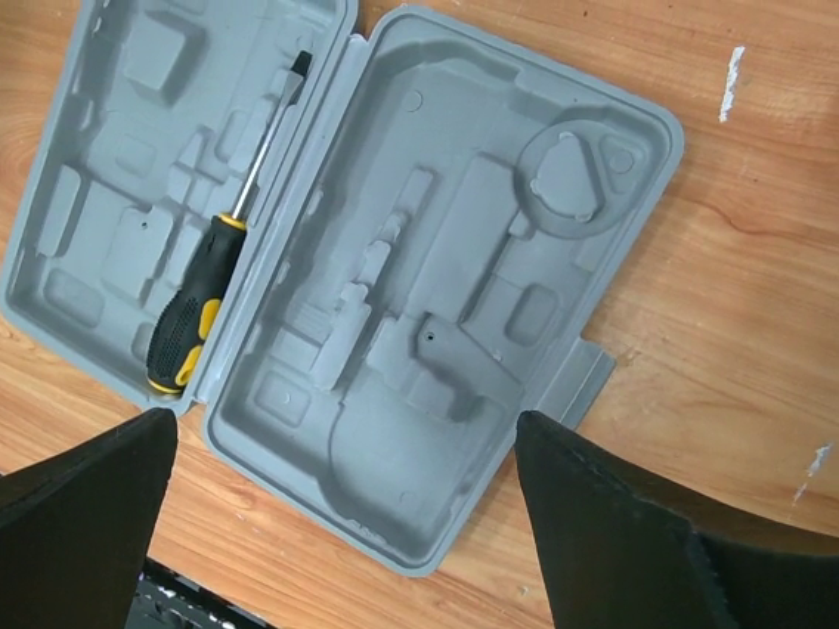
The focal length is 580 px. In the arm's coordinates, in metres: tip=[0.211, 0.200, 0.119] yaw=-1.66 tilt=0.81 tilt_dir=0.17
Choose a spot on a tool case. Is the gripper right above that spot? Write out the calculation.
Tool case: pixel (463, 188)
Spot straight below the gripper: (410, 379)
Error right in the picture ~ 0.021 m
Error up in the picture ~ 0.075 m
Picture right, in the arm's axes = (cos(yaw), sin(yaw)) = (cos(-1.66), sin(-1.66)) = (-0.089, -0.996)
Picture up, in the arm's axes = (-sin(yaw), cos(yaw)) = (0.996, -0.089)
Move = error right * picture right + error up * picture up = 0.021 * (-0.089, -0.996) + 0.075 * (0.996, -0.089) = (0.073, -0.028) m
New position = tip + move = (0.211, 0.200) + (0.073, -0.028) = (0.284, 0.172) m
Length of the move = sqrt(0.073**2 + (-0.028)**2) = 0.078 m
Lined up (within 0.02 m)? 0.078 >= 0.02, so no
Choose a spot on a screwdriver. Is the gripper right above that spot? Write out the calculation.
Screwdriver: pixel (186, 321)
Spot straight below the gripper: (410, 379)
Error right in the picture ~ -0.095 m
Error up in the picture ~ 0.024 m
Picture right, in the arm's axes = (cos(yaw), sin(yaw)) = (cos(-1.66), sin(-1.66)) = (-0.089, -0.996)
Picture up, in the arm's axes = (-sin(yaw), cos(yaw)) = (0.996, -0.089)
Move = error right * picture right + error up * picture up = -0.095 * (-0.089, -0.996) + 0.024 * (0.996, -0.089) = (0.032, 0.092) m
New position = tip + move = (0.211, 0.200) + (0.032, 0.092) = (0.243, 0.292) m
Length of the move = sqrt(0.032**2 + 0.092**2) = 0.097 m
Lined up (within 0.02 m)? 0.097 >= 0.02, so no
